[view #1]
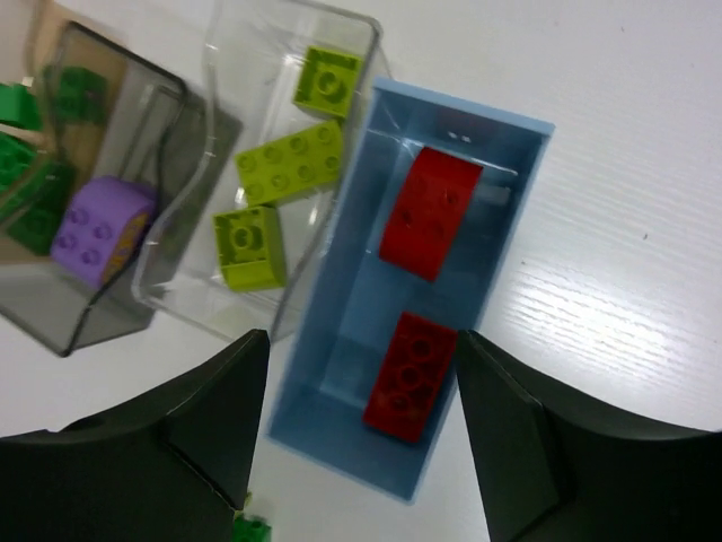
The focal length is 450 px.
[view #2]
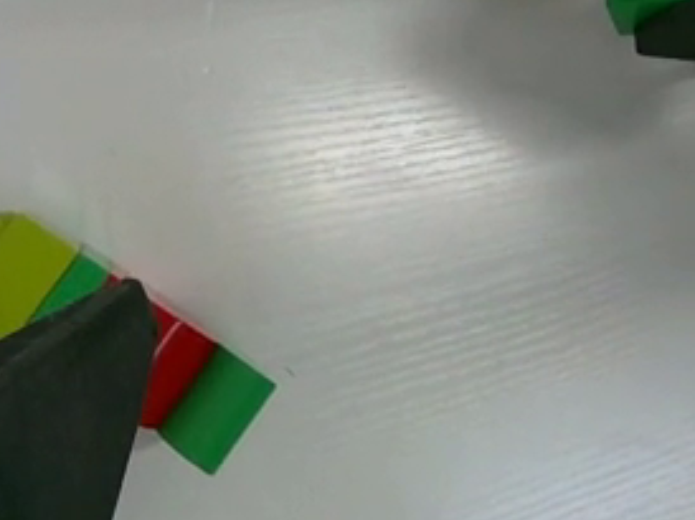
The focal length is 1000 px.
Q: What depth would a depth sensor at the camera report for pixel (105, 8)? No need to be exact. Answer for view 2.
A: approx. 342mm
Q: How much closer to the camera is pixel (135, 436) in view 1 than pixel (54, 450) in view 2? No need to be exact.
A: 58mm
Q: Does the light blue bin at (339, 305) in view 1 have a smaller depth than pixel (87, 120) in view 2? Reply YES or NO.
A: YES
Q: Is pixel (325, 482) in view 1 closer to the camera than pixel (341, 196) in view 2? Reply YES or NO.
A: YES
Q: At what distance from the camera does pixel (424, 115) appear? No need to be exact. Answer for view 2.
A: approx. 369mm
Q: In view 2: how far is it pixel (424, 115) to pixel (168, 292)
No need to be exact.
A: approx. 112mm
